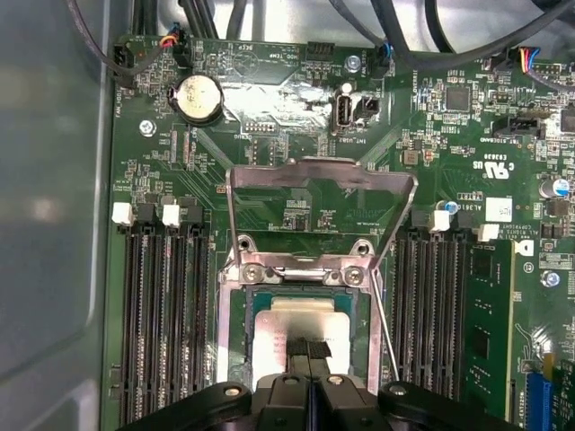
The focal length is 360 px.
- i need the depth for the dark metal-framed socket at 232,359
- approximately 0.166 metres
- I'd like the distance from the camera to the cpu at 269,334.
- approximately 0.153 metres
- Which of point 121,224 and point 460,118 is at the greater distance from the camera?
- point 460,118
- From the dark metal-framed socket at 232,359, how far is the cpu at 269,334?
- approximately 0.028 metres
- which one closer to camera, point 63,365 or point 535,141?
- point 63,365
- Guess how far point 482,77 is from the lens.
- approximately 0.174 metres
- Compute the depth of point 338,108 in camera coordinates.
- approximately 0.162 metres
